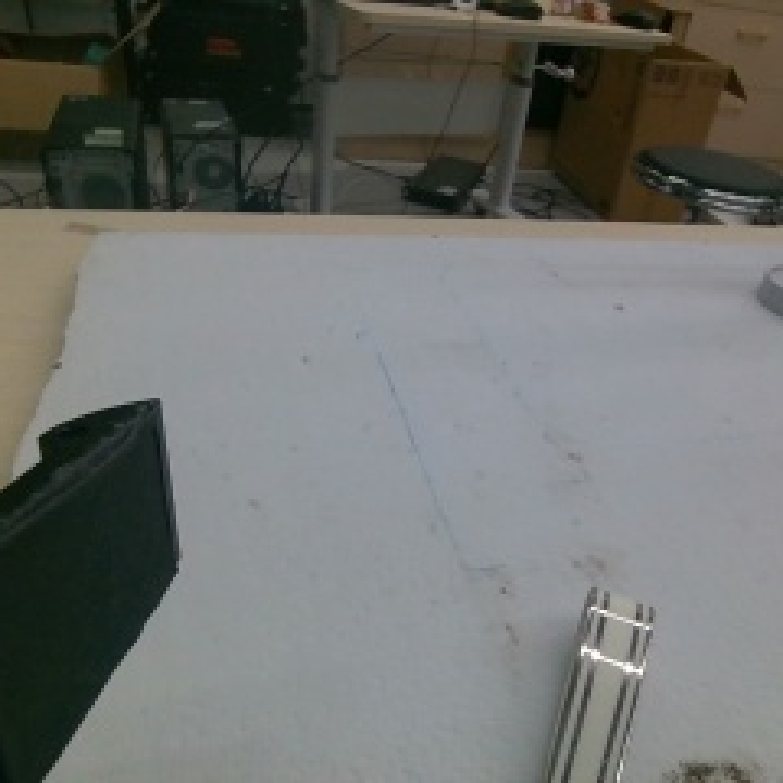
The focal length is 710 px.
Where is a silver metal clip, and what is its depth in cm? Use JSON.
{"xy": [601, 683], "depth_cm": 16.9}
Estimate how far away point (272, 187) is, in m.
2.176
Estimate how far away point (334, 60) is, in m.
1.661
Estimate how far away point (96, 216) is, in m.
0.447
